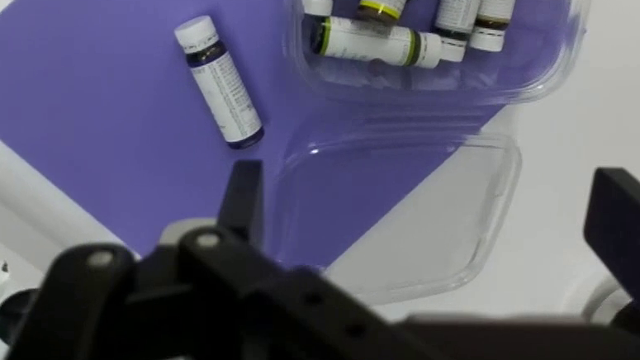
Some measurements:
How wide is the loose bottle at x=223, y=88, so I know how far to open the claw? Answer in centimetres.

Around 2.4 centimeters

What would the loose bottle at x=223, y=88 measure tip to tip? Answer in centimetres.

Around 7.7 centimeters

